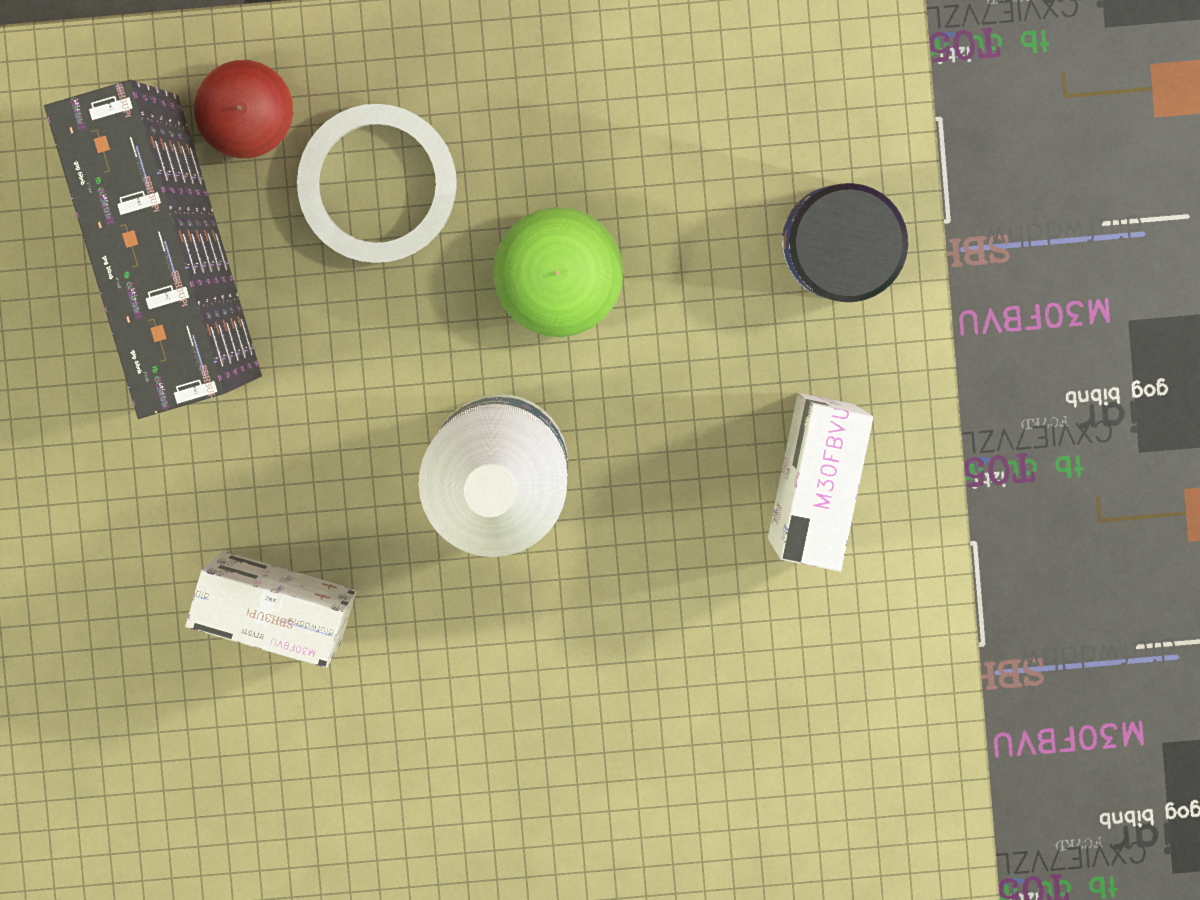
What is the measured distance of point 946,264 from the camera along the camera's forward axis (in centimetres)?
282.6

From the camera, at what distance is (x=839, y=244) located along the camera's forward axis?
2714 mm

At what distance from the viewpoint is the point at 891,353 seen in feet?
9.278

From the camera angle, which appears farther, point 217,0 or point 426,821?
point 217,0

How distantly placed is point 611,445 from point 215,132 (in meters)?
0.325

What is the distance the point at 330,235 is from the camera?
2798 millimetres

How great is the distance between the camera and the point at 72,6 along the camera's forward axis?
11.613 ft

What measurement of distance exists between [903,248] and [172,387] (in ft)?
1.581

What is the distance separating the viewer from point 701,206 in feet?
9.260

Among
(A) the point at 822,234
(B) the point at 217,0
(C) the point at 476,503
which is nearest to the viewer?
(C) the point at 476,503

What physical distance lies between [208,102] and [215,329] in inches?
9.09

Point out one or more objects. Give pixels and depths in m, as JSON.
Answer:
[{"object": "bottle", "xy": [495, 476], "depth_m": 2.519}]

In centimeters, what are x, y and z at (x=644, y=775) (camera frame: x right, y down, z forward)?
(2.9, 21.1, 284.1)

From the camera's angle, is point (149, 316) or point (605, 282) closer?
point (149, 316)

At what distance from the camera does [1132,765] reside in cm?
357.5

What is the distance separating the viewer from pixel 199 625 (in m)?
2.672

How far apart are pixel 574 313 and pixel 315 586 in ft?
0.784

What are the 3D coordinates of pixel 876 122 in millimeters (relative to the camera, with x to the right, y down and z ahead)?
(178, -211, 2820)
